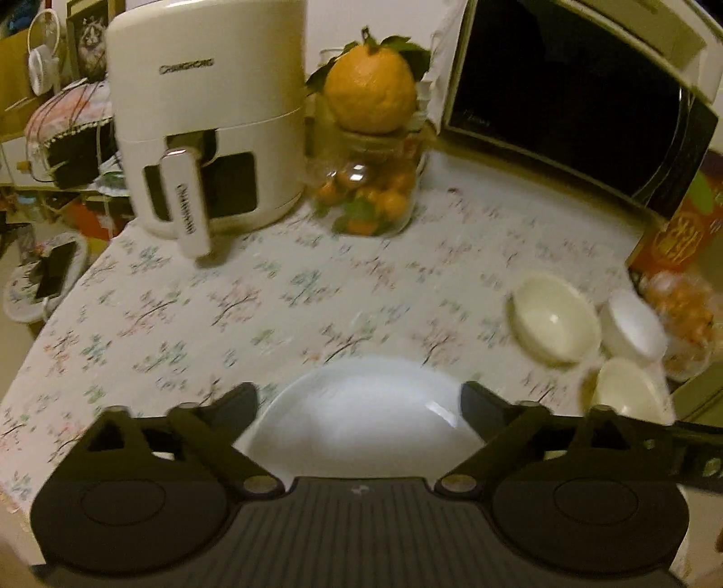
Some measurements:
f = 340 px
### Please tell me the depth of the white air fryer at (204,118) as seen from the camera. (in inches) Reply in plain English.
The white air fryer at (204,118) sits 10.0 in from the camera.

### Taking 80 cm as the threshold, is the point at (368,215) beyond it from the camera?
nope

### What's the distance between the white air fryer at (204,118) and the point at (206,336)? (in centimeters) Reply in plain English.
Between the white air fryer at (204,118) and the point at (206,336), the distance is 20.4 cm.

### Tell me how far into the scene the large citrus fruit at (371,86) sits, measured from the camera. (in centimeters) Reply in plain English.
The estimated depth of the large citrus fruit at (371,86) from the camera is 26.1 cm.

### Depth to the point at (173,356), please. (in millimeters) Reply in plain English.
Seen from the camera, the point at (173,356) lies at a depth of 262 mm.

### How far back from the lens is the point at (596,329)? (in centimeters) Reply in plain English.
Relative to the camera, the point at (596,329) sits at a depth of 29.3 cm.

